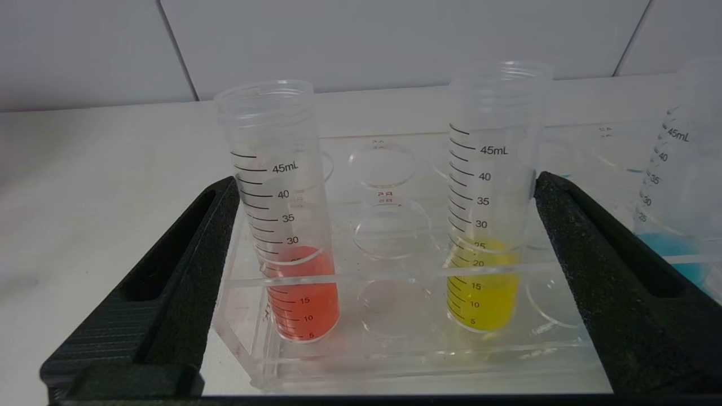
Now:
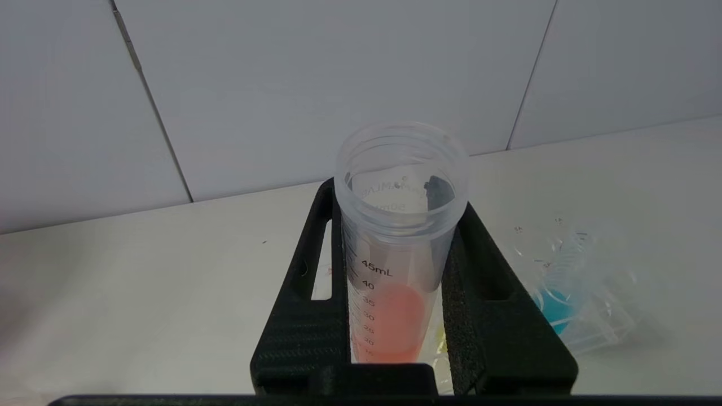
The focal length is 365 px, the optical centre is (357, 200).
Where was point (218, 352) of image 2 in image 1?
hidden
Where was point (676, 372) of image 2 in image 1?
out of view
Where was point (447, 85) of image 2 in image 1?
out of view
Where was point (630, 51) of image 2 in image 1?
out of view
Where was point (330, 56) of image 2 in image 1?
out of view
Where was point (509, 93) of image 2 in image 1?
out of view
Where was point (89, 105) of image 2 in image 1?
out of view
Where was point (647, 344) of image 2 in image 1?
out of view
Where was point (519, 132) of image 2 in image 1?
[703, 48]
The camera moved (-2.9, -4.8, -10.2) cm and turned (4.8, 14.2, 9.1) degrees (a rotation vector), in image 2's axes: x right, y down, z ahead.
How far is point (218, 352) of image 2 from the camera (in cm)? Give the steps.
Match in image 1: hidden, so can't triangulate
Estimated depth ~ 28.6 cm
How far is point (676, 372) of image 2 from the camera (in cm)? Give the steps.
Match in image 1: out of view, so can't triangulate
Estimated depth ~ 27.6 cm
